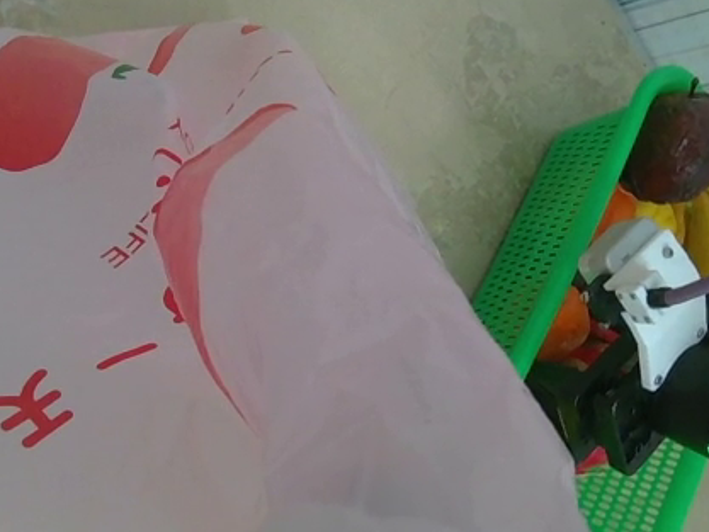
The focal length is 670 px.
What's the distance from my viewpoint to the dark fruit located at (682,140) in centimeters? 46.0 cm
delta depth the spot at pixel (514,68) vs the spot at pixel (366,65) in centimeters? 9.0 cm
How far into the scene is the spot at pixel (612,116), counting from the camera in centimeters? 49.8 cm
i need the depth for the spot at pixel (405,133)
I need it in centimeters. 45.8 cm
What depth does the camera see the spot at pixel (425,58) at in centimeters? 46.8 cm
